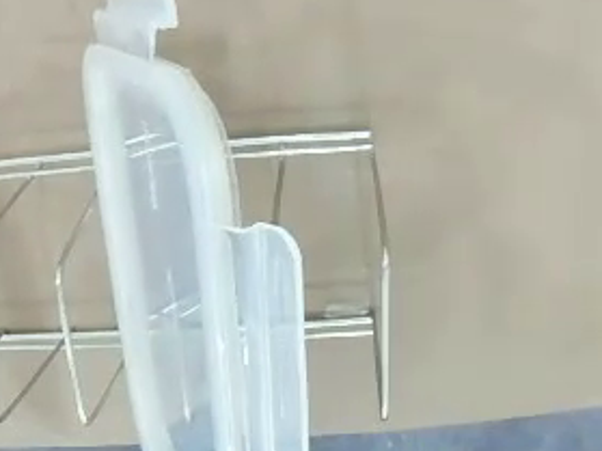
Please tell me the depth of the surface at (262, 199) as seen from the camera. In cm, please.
Looks like 34.6 cm.
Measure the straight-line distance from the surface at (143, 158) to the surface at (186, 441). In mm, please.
Best guess: 127 mm.
